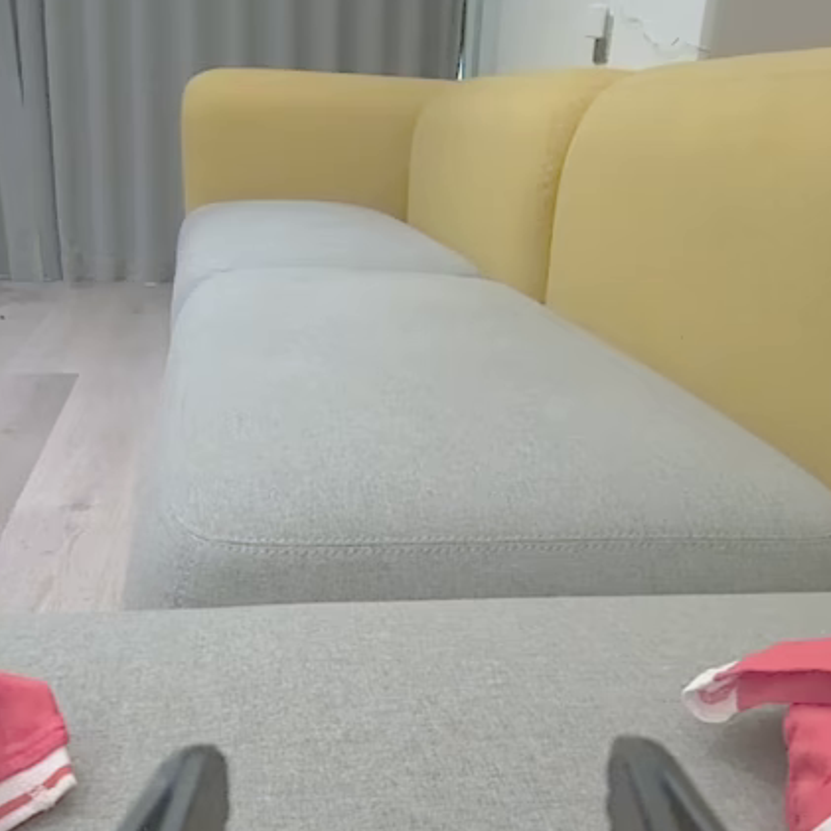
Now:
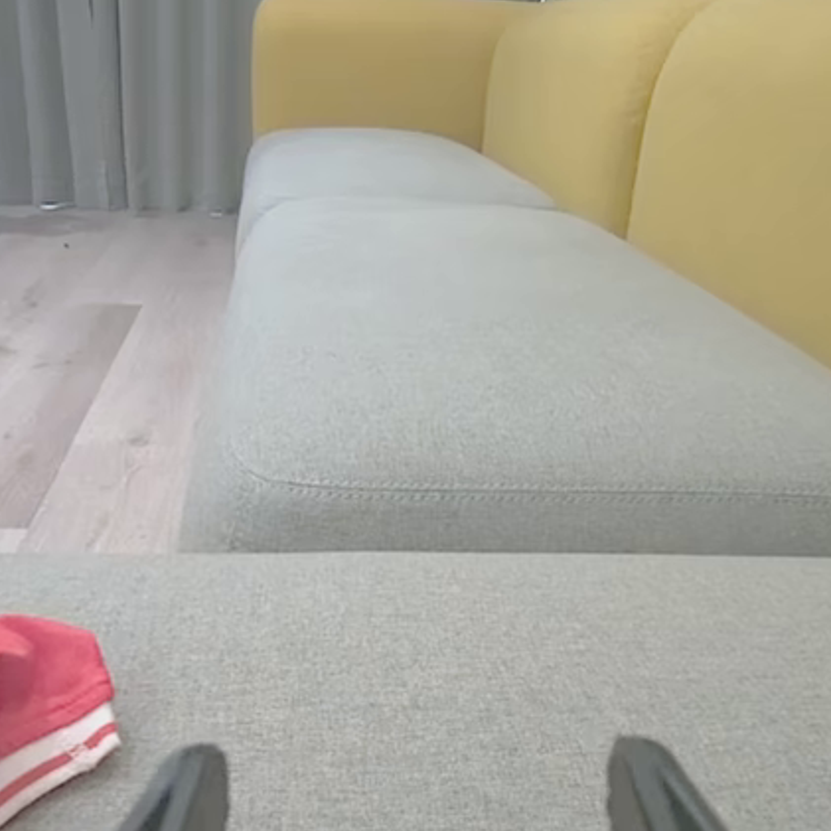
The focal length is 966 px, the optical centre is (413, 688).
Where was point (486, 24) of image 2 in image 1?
[405, 102]
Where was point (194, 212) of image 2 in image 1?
[128, 282]
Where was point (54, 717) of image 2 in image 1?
[14, 761]
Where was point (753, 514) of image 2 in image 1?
[663, 556]
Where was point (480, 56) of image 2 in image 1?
[401, 131]
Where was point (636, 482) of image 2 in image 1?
[554, 531]
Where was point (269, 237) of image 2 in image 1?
[203, 308]
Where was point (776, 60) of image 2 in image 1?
[673, 136]
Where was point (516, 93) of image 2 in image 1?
[436, 166]
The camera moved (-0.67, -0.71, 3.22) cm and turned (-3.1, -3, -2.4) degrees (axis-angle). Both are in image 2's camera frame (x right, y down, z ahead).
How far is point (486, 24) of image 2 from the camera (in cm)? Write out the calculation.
In image 1: (405, 102)
Lens distortion: too large to triangulate
Estimated depth: about 243.2 cm
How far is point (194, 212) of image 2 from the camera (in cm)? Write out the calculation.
In image 1: (128, 282)
Lens distortion: small
Without the rotation = (128, 282) rotated by (3.1, 3, 2.4) degrees = (194, 214)
Disparity in y = 214 - 212 = 2 px, too small to triangulate
Estimated depth: about 341.3 cm
